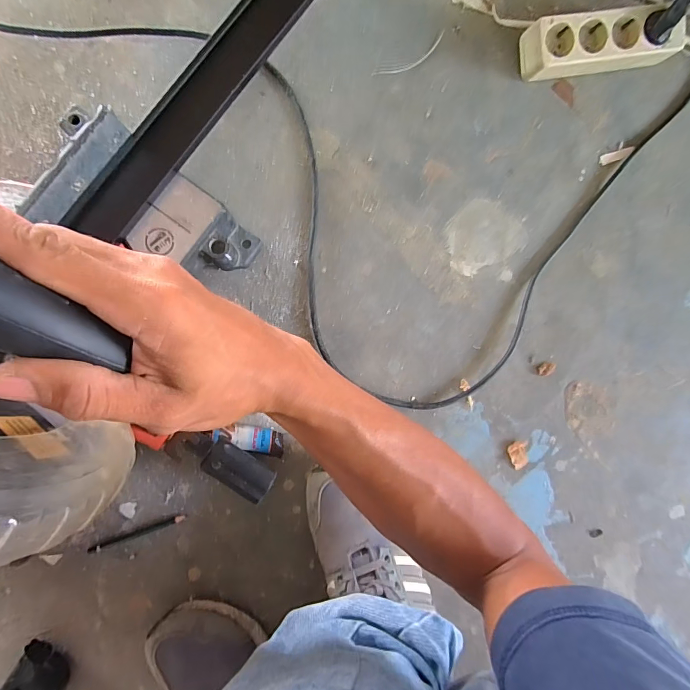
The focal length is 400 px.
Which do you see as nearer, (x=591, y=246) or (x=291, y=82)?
(x=291, y=82)

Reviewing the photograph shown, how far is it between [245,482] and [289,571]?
0.473 feet

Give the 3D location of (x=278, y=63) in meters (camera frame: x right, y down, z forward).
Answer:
(-0.079, -0.339, 0.468)

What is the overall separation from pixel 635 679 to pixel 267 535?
1.211 feet

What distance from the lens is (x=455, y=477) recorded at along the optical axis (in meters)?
0.27

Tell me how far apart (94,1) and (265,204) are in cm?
29.9

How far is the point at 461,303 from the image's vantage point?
50.2 centimetres

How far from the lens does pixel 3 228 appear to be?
5.53 inches

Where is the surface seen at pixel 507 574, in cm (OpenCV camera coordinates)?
(10.8, 15.1, 26.5)

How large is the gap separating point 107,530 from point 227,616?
0.544 feet

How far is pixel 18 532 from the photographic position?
0.18 meters

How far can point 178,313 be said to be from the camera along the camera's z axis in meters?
0.17

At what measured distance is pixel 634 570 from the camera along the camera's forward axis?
0.53 m

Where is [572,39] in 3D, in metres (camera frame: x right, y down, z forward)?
(0.275, -0.370, 0.470)

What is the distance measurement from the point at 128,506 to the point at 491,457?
0.44 meters

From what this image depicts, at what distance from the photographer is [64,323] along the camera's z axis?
0.16 m

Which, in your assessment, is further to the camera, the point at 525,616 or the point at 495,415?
the point at 495,415

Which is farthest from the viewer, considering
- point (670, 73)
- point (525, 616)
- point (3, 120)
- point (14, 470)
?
point (670, 73)

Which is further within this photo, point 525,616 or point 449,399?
point 449,399

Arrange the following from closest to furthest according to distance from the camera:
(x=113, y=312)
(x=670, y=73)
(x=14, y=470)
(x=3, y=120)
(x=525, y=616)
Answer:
(x=113, y=312), (x=14, y=470), (x=525, y=616), (x=3, y=120), (x=670, y=73)

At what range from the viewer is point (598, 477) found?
52.1 cm

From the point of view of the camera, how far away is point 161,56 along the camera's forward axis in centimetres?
45.2

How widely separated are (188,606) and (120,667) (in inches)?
4.56
